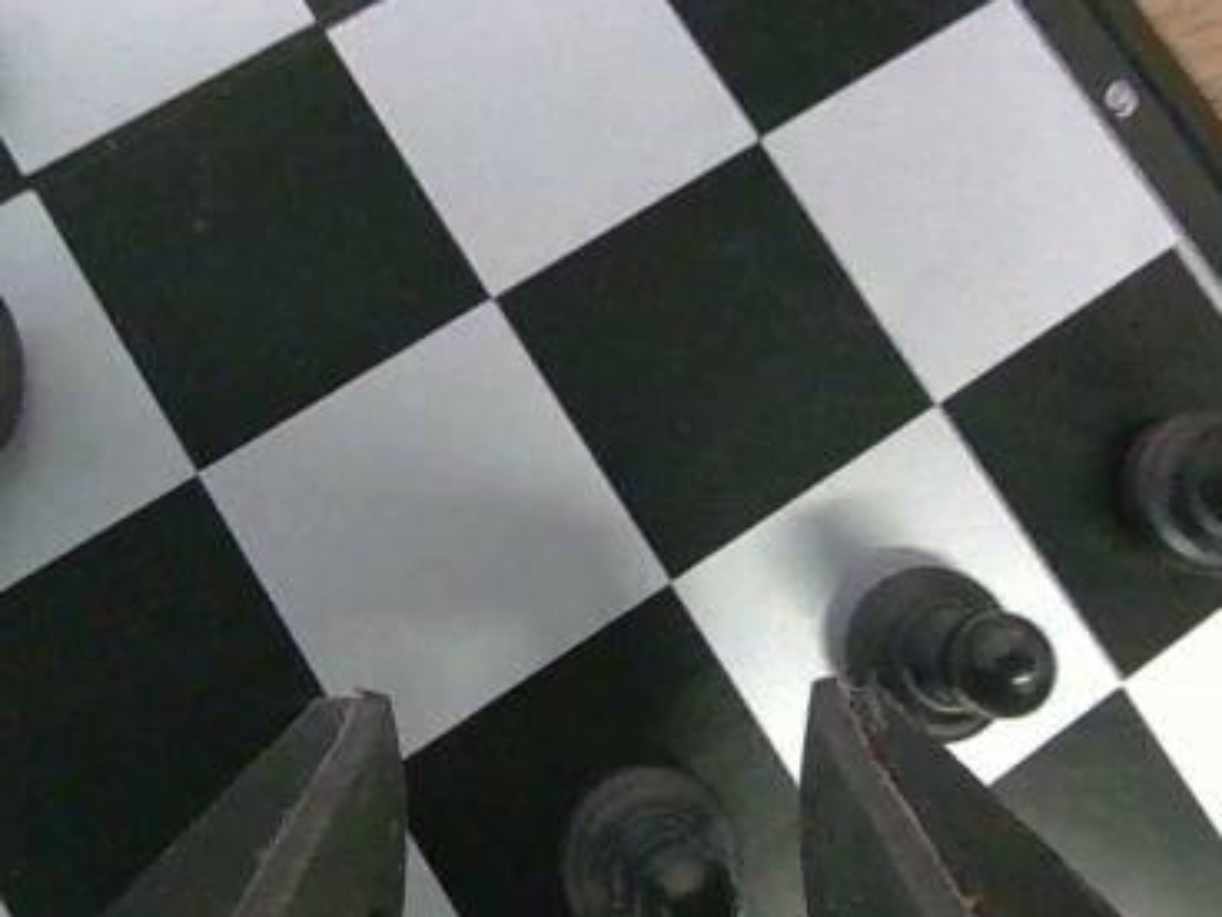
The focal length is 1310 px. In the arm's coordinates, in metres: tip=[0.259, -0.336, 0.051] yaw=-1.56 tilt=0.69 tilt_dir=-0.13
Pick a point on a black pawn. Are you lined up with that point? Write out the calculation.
Black pawn: pixel (652, 868)
Where the gripper would land if lowered straight down: (577, 744)
Offset right in the picture ≈ 0.004 m
Offset up in the picture ≈ -0.008 m
Picture right, in the arm's axes = (cos(yaw), sin(yaw)) = (cos(-1.56), sin(-1.56)) = (0.011, -1.000)
Picture up, in the arm's axes = (-sin(yaw), cos(yaw)) = (1.000, 0.011)
Move = offset right * picture right + offset up * picture up = 0.004 * (0.011, -1.000) + (-0.008) * (1.000, 0.011) = (-0.008, -0.004) m
Goal = tip + move = (0.259, -0.336) + (-0.008, -0.004) = (0.251, -0.340) m
Length of the move = sqrt((-0.008)^2 + (-0.004)^2) = 0.009 m
Lined up (within 0.02 m)? 0.009 < 0.02, so yes
